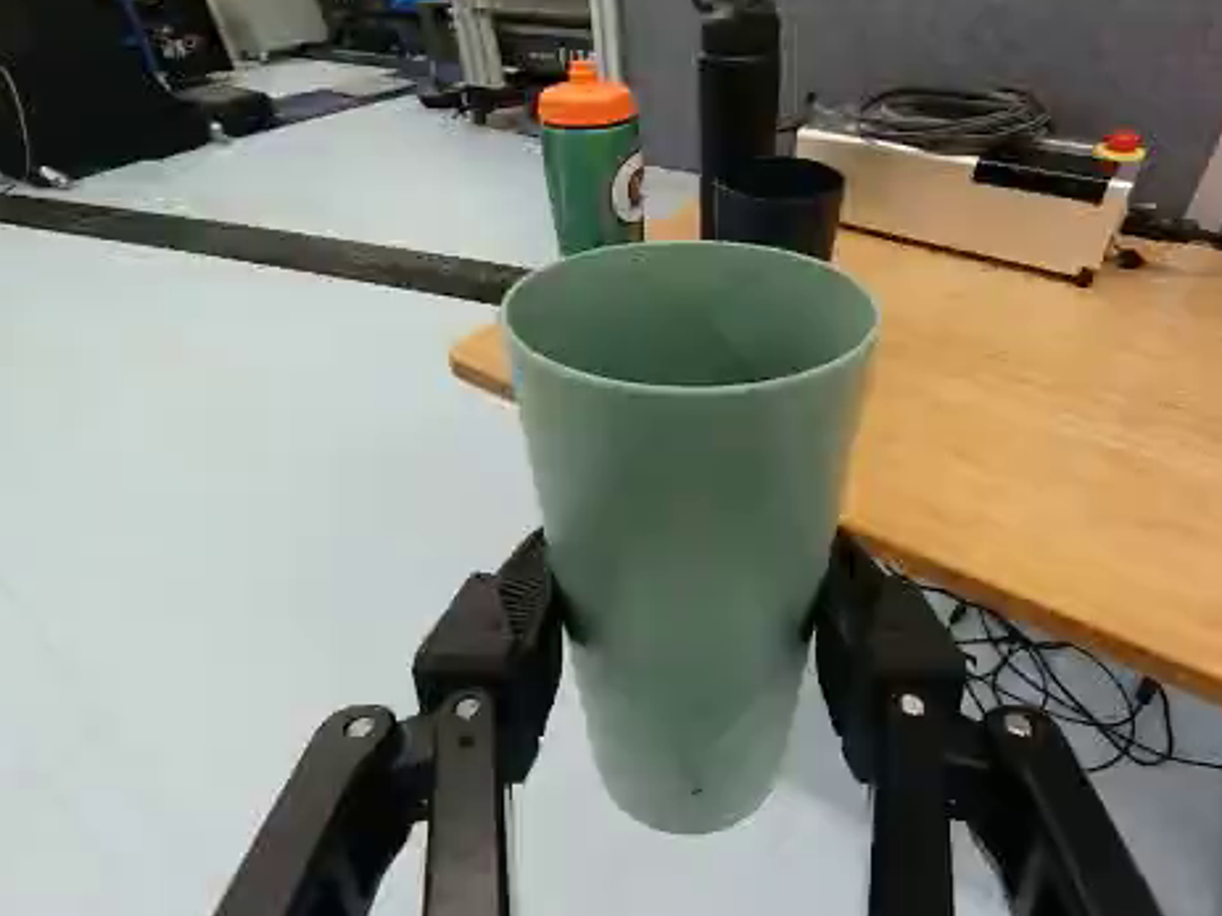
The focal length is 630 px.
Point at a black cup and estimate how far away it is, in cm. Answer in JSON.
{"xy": [777, 207], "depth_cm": 38.6}
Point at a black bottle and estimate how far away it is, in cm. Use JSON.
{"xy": [737, 72], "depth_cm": 52.8}
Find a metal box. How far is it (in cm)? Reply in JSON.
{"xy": [962, 201], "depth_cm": 65.4}
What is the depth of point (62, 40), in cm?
283.3
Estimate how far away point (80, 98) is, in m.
2.973
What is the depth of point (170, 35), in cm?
446.4
